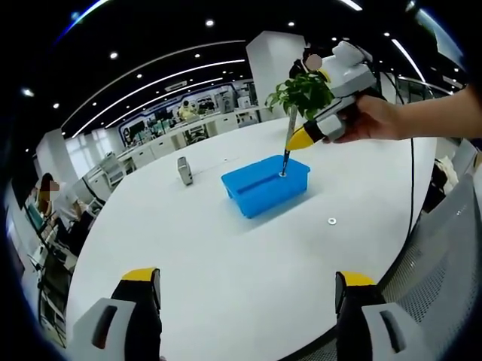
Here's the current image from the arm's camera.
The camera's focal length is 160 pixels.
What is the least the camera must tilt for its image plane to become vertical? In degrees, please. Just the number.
28
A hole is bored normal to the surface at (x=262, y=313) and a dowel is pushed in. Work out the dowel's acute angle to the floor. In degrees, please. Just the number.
90
